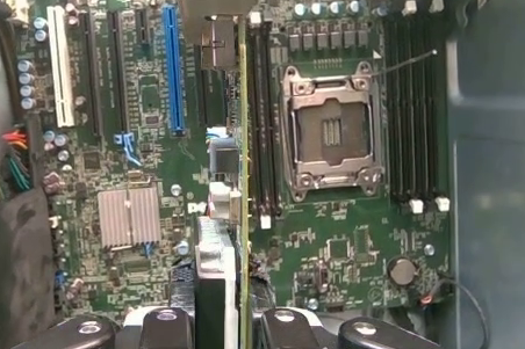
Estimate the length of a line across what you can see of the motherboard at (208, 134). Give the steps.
Actual size ≈ 31.0 cm
Edges: (43, 163), (445, 94)
Size in the image = sqrt((445 - 43)^2 + (163 - 94)^2) = 408 px
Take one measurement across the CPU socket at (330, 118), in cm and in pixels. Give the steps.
Actual size ≈ 8.3 cm
Edges: (328, 76), (335, 186)
Size in the image = sqrt((335 - 328)^2 + (186 - 76)^2) = 110 px
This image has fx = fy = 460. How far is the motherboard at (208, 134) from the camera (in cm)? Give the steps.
Distance = focal length * actual size / size in the image = 460 * 31.0 / 408 = 35.0 cm
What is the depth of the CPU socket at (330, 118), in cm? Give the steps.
Distance = focal length * actual size / size in the image = 460 * 8.3 / 110 = 34.7 cm
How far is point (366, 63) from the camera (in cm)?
34.4
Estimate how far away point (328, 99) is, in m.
0.34
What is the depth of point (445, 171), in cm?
35.0
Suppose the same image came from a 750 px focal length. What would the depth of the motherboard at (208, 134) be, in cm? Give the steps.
Distance = focal length * actual size / size in the image = 750 * 31.0 / 408 = 57.0 cm
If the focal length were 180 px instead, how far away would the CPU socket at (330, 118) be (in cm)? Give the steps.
Distance = focal length * actual size / size in the image = 180 * 8.3 / 110 = 13.6 cm
